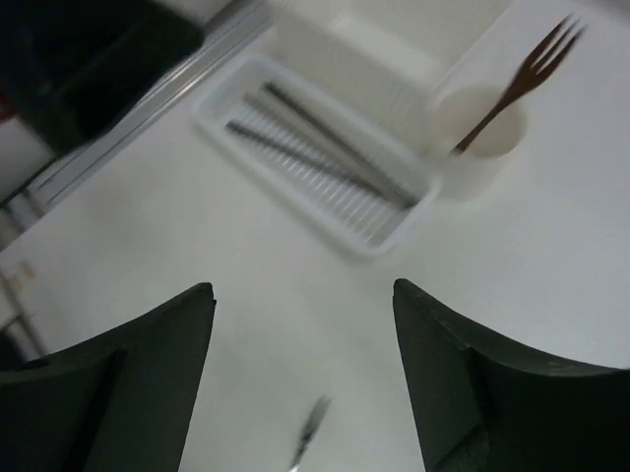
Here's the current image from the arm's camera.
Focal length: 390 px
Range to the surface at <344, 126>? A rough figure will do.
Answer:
About 40 cm.
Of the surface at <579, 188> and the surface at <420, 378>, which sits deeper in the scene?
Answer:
The surface at <579, 188>.
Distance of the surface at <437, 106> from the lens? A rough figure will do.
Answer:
About 32 cm.
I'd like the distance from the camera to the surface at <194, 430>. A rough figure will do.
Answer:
About 35 cm.
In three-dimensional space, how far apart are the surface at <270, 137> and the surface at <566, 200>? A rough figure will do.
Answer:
About 31 cm.
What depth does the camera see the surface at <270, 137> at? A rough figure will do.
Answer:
About 43 cm.
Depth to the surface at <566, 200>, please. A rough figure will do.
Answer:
About 37 cm.
